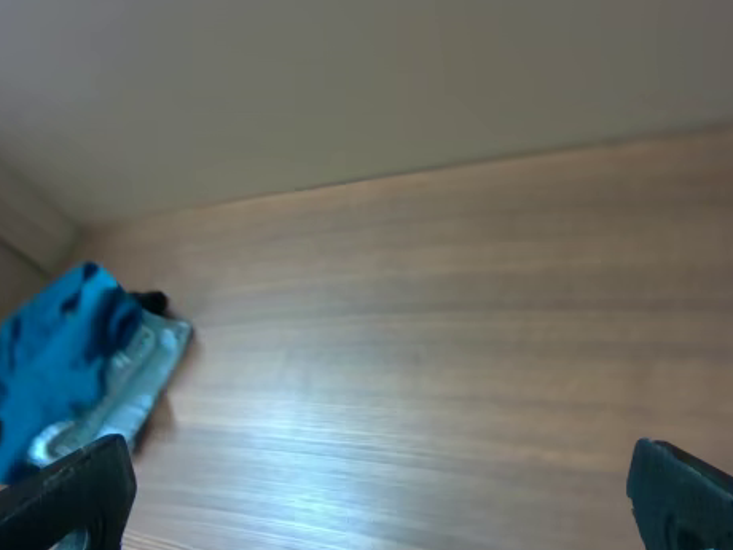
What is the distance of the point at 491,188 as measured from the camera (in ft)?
2.089

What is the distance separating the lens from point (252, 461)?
54.7 cm

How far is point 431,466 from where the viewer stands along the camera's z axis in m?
0.462

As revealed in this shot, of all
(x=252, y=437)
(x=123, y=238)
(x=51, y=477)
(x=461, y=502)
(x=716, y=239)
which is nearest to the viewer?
(x=51, y=477)

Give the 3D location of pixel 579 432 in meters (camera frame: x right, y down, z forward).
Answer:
(0.179, 0.132, 0.425)

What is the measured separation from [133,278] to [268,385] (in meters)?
0.391

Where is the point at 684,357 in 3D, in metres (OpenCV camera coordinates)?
(0.269, 0.070, 0.422)

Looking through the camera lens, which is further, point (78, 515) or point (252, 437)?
point (252, 437)

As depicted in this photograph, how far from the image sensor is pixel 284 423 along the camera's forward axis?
559 millimetres

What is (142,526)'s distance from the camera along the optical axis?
1.827 ft

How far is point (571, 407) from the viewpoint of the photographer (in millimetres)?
439

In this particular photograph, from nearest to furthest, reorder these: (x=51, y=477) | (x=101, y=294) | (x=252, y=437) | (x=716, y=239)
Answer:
(x=51, y=477)
(x=716, y=239)
(x=252, y=437)
(x=101, y=294)

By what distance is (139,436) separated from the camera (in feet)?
2.101

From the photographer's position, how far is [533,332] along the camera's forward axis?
0.497 m

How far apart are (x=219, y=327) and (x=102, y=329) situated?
13.7 cm

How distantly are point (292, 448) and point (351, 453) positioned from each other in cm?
6.9

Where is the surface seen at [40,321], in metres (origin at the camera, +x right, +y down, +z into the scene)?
(-0.426, 0.061, 0.694)

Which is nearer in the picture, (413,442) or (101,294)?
(413,442)

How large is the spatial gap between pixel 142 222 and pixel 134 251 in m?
0.076

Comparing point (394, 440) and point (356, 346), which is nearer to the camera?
point (394, 440)

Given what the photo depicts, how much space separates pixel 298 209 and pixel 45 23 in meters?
0.389

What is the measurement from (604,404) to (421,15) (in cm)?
41.6

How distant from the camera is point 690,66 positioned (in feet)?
1.635
